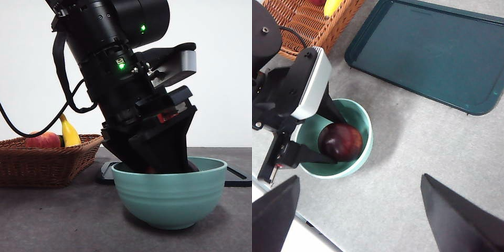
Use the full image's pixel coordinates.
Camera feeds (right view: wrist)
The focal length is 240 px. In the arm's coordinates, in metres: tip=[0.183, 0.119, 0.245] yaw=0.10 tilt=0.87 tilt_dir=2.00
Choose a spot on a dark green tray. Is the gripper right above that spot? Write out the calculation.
Dark green tray: pixel (440, 52)
Spot straight below the gripper: (420, 216)
Gap right in the picture ≈ 0.057 m
Gap up in the picture ≈ 0.246 m
Picture right, in the arm's axes = (cos(yaw), sin(yaw)) = (cos(0.10), sin(0.10)) = (0.995, 0.100)
Picture up, in the arm's axes = (-sin(yaw), cos(yaw)) = (-0.100, 0.995)
Move = gap right · picture right + gap up · picture up = 0.057 · (0.995, 0.100) + 0.246 · (-0.100, 0.995) = (0.032, 0.250) m
Target = tip + move = (0.183, 0.119) + (0.032, 0.250) = (0.215, 0.369) m
Distance to move = √(0.032² + 0.250²) = 0.252 m
Lined up (within 0.02 m)? 0.252 ≥ 0.02, so no
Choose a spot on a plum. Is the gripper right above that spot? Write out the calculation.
Plum: pixel (341, 140)
Spot straight below the gripper: (420, 216)
Gap right in the picture ≈ -0.085 m
Gap up in the picture ≈ 0.089 m
Picture right, in the arm's axes = (cos(yaw), sin(yaw)) = (cos(0.10), sin(0.10)) = (0.995, 0.100)
Picture up, in the arm's axes = (-sin(yaw), cos(yaw)) = (-0.100, 0.995)
Move = gap right · picture right + gap up · picture up = -0.085 · (0.995, 0.100) + 0.089 · (-0.100, 0.995) = (-0.093, 0.080) m
Target = tip + move = (0.183, 0.119) + (-0.093, 0.080) = (0.090, 0.199) m
Distance to move = √((-0.093)² + 0.080²) = 0.123 m
Lined up (within 0.02 m)? 0.123 ≥ 0.02, so no
